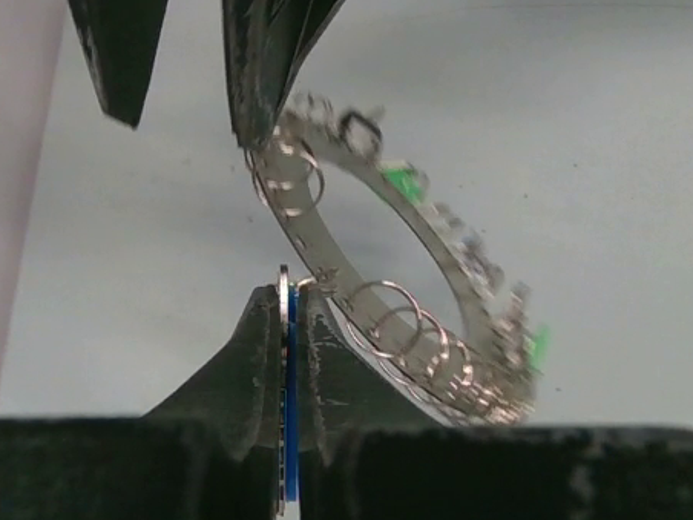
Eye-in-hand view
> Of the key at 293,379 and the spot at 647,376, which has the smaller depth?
key at 293,379
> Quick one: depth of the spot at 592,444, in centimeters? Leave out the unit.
3.6
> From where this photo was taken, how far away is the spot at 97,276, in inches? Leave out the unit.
24.6
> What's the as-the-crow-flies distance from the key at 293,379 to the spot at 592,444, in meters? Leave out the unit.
0.063
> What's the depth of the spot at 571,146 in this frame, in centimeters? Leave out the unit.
43.5
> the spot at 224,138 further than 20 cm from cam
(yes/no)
yes
